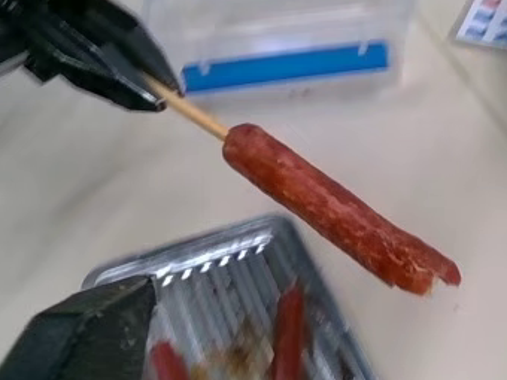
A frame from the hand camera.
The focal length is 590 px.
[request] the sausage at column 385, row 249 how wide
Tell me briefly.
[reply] Probably around 0.7 inches.
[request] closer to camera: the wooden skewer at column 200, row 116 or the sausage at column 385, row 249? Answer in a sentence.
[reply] That would be the sausage.
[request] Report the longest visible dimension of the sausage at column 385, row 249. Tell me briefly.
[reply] 3.4 inches, roughly.
